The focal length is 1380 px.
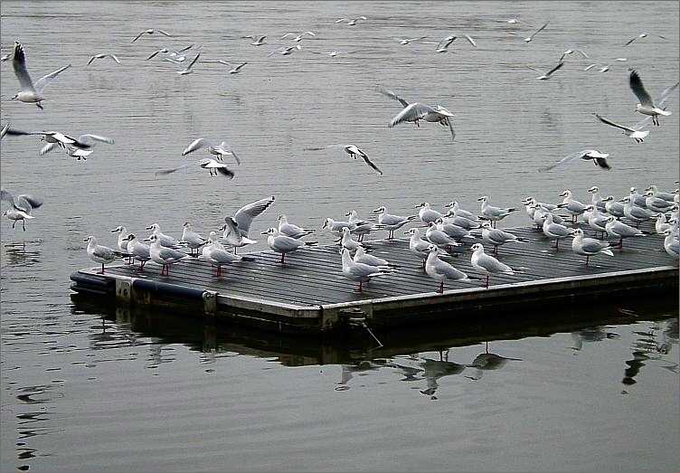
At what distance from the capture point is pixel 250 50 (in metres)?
45.7

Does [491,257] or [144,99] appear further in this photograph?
[144,99]

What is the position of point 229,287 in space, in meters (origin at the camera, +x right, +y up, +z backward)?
(-1.15, -0.52, -14.26)

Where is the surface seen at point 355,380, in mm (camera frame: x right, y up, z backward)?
(144, -1306, -12516)

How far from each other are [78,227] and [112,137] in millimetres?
8988

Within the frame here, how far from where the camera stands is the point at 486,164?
86.6 feet

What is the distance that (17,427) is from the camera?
1116 centimetres

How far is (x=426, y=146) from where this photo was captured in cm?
2878

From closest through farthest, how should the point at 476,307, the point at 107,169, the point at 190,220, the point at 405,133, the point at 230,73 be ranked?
the point at 476,307 → the point at 190,220 → the point at 107,169 → the point at 405,133 → the point at 230,73

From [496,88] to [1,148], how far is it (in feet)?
50.2

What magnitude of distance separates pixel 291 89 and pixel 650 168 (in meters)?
12.5

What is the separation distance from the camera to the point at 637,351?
44.9 ft

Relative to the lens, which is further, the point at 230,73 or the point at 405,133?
the point at 230,73

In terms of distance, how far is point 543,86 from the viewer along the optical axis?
127ft

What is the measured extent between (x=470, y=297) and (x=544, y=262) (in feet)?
5.62

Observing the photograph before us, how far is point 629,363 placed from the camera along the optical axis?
13320mm

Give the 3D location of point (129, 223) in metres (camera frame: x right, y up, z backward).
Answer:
(-3.03, 0.18, -19.86)

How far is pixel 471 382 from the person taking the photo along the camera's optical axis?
496 inches

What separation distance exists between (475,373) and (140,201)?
10093 millimetres

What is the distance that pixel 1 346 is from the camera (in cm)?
1339

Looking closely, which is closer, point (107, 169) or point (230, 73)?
point (107, 169)

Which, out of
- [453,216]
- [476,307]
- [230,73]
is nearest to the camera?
[476,307]

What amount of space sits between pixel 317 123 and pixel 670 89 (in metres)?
14.1
